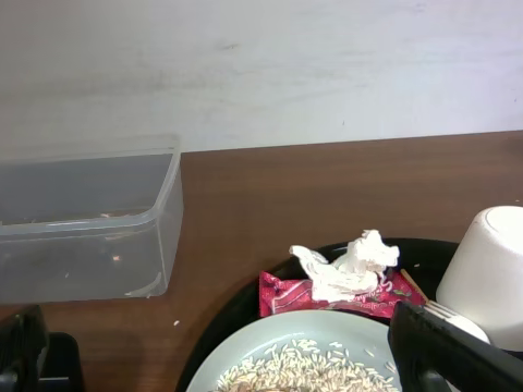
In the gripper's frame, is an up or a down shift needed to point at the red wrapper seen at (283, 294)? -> down
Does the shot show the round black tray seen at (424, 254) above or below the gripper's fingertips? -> above
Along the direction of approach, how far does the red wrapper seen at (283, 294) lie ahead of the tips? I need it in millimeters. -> 164
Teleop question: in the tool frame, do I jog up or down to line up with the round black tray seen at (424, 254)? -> down
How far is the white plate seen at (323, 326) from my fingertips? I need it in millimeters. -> 205
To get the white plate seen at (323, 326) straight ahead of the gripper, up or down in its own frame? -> down
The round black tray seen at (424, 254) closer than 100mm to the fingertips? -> no
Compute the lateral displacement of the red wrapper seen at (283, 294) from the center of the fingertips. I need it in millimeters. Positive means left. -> -54
